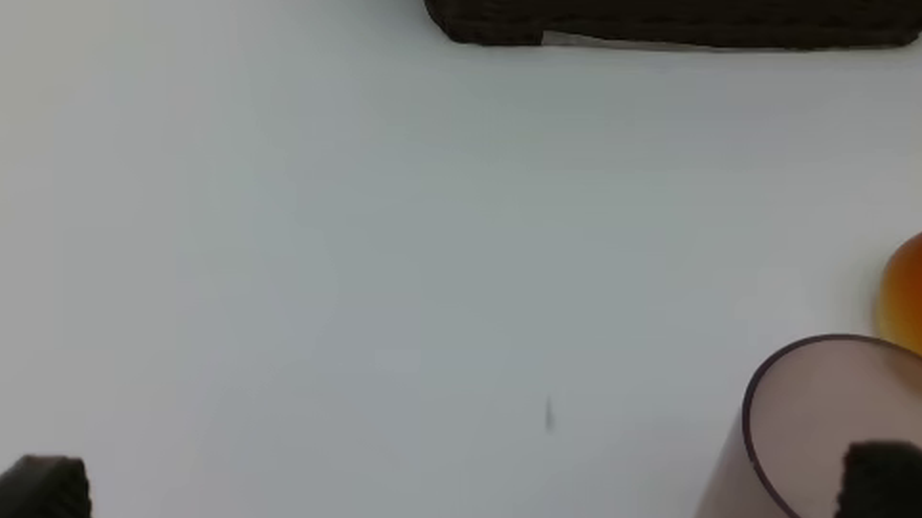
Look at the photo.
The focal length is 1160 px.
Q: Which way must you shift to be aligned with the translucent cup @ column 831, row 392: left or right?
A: right
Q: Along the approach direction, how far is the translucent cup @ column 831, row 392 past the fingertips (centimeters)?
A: 18.6
